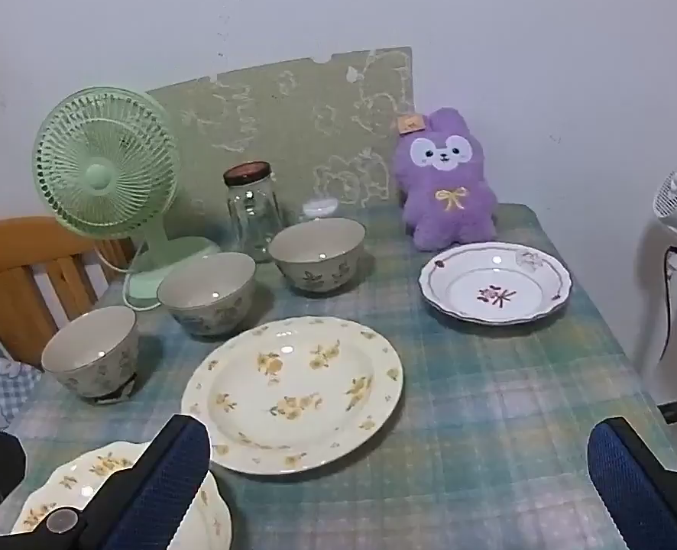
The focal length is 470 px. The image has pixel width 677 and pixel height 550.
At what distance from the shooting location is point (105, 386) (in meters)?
0.442

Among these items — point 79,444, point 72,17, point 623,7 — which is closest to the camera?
point 79,444

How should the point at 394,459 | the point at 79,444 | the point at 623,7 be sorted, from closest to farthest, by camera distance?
the point at 394,459 < the point at 79,444 < the point at 623,7

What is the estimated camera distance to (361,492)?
0.336 meters

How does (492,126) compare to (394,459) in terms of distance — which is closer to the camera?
(394,459)

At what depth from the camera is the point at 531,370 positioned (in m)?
0.416

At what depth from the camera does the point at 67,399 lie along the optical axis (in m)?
0.486

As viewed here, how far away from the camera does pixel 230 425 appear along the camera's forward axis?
0.400 metres

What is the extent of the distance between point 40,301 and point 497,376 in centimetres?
98.1

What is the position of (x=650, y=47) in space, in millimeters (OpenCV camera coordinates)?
(510, -393, 597)

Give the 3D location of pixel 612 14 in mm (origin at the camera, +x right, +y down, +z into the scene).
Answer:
(427, -431, 581)

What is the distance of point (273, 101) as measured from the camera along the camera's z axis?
716mm

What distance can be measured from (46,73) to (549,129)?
2.964ft

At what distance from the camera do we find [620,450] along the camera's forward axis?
8.5 cm

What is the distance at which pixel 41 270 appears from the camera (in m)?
0.884

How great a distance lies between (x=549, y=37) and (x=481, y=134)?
200mm

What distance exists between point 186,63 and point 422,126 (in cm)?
39.5

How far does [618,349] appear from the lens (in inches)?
16.25

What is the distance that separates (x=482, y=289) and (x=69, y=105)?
1.847 ft

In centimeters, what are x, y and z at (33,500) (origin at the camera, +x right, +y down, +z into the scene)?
(-27.4, 19.0, 31.4)

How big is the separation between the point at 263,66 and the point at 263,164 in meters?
0.168

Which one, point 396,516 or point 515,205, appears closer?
point 396,516

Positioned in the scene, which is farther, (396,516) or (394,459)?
(394,459)
